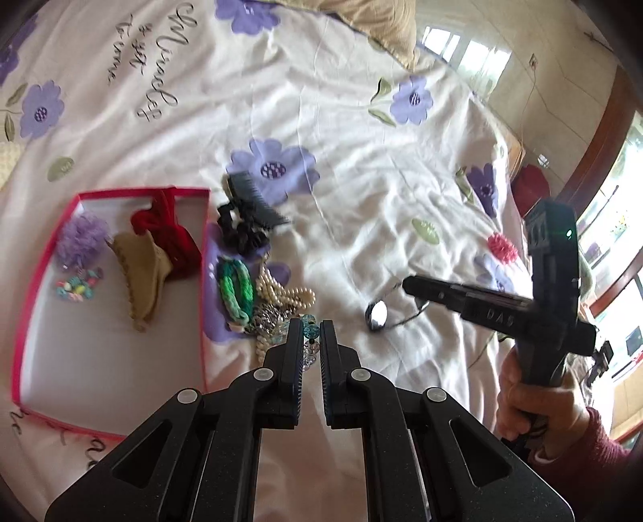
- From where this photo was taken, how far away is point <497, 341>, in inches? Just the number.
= 11.0
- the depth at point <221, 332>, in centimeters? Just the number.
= 21.8
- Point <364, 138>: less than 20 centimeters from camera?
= nope
